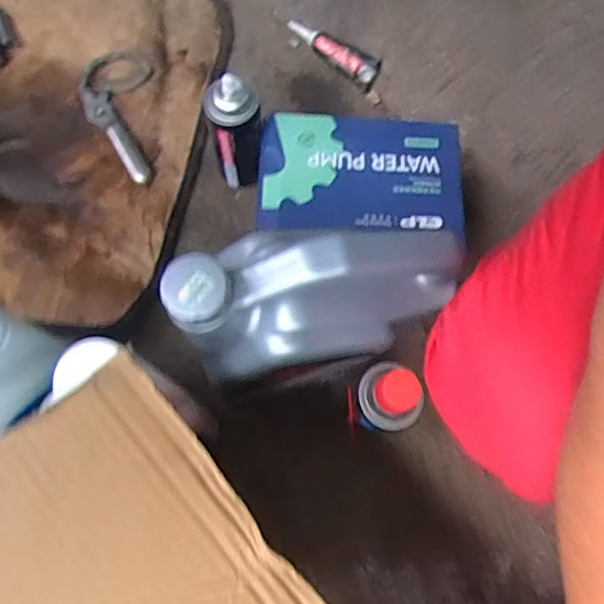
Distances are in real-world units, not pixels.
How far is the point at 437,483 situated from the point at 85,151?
0.592 metres

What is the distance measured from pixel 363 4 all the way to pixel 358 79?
0.330 ft

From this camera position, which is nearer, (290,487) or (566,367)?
(566,367)

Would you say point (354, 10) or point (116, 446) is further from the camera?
point (354, 10)

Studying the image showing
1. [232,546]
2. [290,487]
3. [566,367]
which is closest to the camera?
[566,367]

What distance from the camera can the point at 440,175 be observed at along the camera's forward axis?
1.933 ft

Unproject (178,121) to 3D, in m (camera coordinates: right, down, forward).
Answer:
(-0.166, -0.242, 0.730)

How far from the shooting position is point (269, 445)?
60.9 centimetres

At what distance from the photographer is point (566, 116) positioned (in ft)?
2.256

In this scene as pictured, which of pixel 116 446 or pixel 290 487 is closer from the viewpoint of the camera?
pixel 116 446

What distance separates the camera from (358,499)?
61.2cm

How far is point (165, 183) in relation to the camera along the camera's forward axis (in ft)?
2.292

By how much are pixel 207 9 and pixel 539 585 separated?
0.829 metres

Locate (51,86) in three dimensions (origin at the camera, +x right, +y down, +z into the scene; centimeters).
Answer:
(-35.7, -30.7, 77.1)

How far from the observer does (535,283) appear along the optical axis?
1.020 feet

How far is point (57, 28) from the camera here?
0.758 m

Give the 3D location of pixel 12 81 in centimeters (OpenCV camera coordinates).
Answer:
(-40.5, -31.0, 75.8)

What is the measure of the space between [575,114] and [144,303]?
1.894 ft

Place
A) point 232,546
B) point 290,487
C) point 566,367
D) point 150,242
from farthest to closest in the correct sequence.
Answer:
point 150,242
point 290,487
point 232,546
point 566,367

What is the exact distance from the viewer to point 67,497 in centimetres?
31.4

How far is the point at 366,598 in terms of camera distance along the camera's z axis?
0.576 meters

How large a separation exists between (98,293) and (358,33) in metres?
0.481

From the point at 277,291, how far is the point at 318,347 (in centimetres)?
6.5
